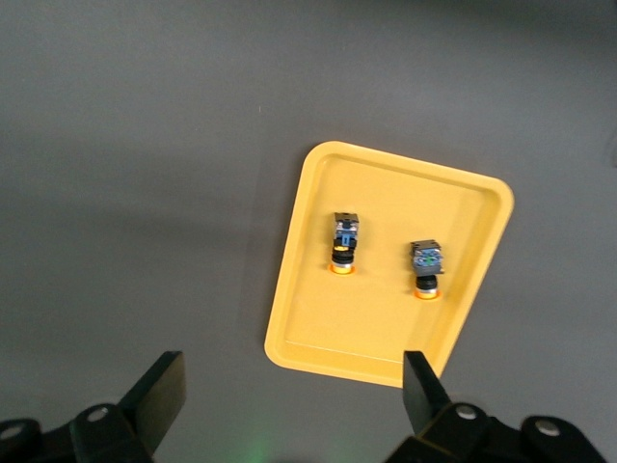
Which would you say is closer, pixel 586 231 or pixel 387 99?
pixel 387 99

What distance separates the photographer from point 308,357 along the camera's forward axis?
0.560 m

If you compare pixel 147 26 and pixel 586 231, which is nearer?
pixel 147 26

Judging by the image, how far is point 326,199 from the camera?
0.485 m

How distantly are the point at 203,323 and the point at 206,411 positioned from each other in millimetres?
172

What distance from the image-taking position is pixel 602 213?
1.623 ft

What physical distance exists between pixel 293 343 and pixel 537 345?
14.77 inches

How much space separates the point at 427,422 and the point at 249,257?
42.0cm

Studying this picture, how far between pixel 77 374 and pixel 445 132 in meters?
0.653

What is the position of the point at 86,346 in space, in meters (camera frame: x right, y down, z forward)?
(-0.346, 0.175, 0.569)

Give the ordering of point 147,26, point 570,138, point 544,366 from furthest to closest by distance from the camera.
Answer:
point 544,366, point 570,138, point 147,26

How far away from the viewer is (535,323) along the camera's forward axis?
1.822ft

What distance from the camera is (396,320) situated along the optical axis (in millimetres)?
552

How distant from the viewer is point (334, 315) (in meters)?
0.549

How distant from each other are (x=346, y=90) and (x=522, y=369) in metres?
0.505

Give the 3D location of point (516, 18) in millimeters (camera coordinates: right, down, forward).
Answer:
(230, -240, 414)

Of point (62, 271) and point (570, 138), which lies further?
point (62, 271)

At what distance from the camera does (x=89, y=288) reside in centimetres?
53.3

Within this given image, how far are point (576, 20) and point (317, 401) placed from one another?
619 millimetres

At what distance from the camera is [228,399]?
0.605 m

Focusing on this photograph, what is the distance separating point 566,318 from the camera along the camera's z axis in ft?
1.813

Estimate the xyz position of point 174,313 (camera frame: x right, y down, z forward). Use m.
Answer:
(-0.202, 0.119, 0.548)

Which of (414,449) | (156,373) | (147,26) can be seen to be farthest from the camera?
(147,26)
